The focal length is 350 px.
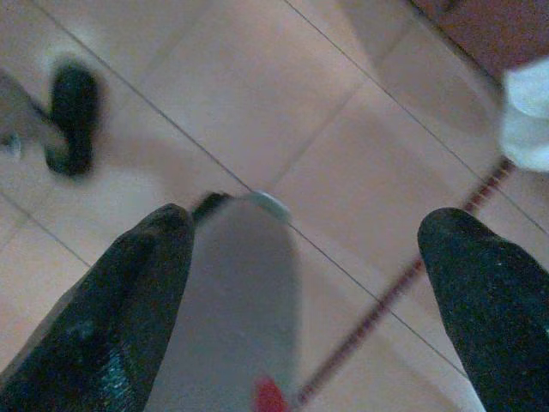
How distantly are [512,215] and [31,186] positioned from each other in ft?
2.818

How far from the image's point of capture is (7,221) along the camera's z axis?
0.603 m

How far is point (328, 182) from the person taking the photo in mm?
606

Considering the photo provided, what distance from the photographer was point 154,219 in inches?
3.39

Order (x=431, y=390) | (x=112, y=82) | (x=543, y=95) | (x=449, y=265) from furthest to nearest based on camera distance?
(x=431, y=390)
(x=112, y=82)
(x=543, y=95)
(x=449, y=265)

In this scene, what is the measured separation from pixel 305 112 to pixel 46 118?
0.423 metres

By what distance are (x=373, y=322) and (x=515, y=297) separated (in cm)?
63.1

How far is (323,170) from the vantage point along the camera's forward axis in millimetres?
605

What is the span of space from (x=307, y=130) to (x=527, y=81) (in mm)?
313

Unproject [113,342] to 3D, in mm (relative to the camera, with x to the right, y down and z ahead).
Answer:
(-26, 23, 56)

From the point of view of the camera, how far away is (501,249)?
73 mm

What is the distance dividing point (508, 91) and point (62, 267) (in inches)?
28.31

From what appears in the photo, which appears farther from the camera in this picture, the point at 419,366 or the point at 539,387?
the point at 419,366

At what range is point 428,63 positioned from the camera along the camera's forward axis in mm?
590

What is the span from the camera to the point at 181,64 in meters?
0.579

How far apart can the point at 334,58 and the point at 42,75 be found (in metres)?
0.491

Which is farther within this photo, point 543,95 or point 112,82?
point 112,82

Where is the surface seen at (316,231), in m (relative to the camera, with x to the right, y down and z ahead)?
(0.074, 0.052, 0.613)

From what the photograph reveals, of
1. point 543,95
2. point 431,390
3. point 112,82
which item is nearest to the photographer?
point 543,95

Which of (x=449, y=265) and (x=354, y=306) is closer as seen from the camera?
(x=449, y=265)

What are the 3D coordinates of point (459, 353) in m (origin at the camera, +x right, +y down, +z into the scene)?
(0.043, 0.035, 0.080)

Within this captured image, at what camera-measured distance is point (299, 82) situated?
58.9cm

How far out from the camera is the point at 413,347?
0.645 meters
